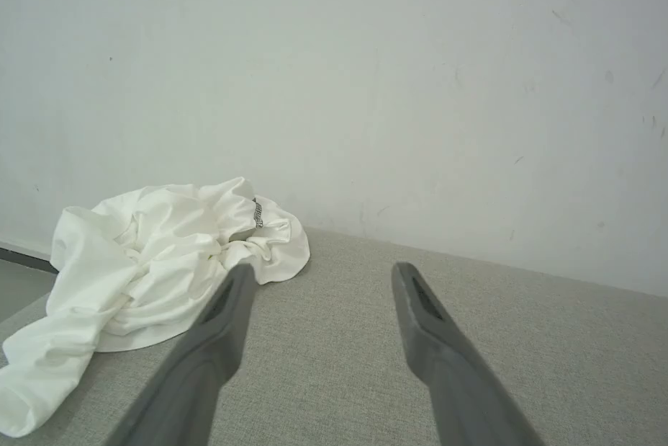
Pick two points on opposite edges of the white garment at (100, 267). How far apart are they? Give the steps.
Physical size ≈ 14.1 cm
Endpoints: (65, 208), (147, 346)
Size in the image = √((147 − 65)² + (346 − 208)²) = 161 px
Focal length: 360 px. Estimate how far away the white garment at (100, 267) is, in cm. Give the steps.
Depth = focal length × physical size ÷ size in the image = 360 × 14.1 ÷ 161 = 31.5 cm
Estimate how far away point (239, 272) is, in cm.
9.9
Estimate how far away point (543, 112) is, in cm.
52.3
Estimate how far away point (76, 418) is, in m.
0.242
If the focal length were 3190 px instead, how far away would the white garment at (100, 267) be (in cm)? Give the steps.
Depth = focal length × physical size ÷ size in the image = 3190 × 14.1 ÷ 161 = 279.4 cm
